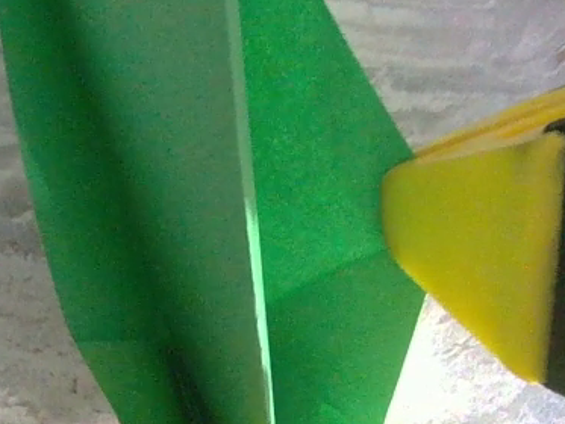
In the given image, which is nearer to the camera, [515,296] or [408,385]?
[515,296]

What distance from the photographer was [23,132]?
4.25 inches

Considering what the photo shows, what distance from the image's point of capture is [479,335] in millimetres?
86

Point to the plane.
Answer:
(188,197)

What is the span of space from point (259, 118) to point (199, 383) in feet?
0.175

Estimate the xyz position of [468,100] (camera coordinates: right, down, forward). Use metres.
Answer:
(0.047, -0.028, 0.150)

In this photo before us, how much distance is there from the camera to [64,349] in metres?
0.115

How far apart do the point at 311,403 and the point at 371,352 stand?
18 mm

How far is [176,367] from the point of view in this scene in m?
0.117

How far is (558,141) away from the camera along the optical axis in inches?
2.73

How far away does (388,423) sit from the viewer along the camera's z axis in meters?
0.149

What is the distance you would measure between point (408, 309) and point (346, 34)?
0.206 ft

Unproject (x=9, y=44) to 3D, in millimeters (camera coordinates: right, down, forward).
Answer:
(-47, -29, 106)

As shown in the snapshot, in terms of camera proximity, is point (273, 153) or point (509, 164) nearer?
point (509, 164)

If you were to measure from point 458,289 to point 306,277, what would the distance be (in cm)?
4.3

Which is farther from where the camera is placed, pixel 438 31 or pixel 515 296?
pixel 438 31

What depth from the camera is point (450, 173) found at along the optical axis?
0.086 m

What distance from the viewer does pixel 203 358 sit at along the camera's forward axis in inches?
4.17
